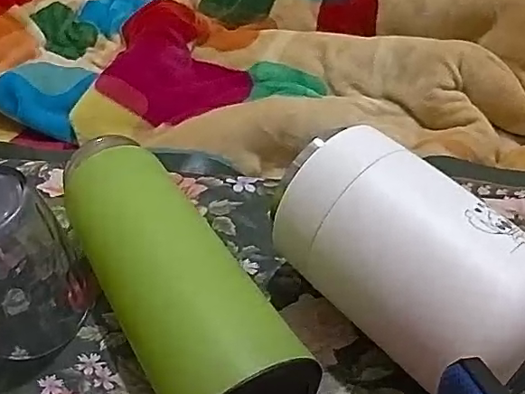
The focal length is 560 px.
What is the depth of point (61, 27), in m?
0.750
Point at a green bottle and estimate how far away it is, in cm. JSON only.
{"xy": [228, 370], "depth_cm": 19.9}
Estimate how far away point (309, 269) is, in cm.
25.7
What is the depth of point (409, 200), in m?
0.226
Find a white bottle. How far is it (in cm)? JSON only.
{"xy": [444, 281], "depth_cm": 20.5}
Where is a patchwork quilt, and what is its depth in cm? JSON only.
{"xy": [88, 24], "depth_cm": 77.4}
